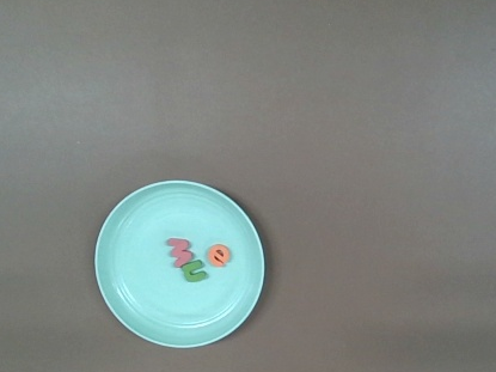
the blue plate seen at x=169, y=310 breadth: 198mm
sensor-to-blue plate seen at x=169, y=310 distance: 567mm
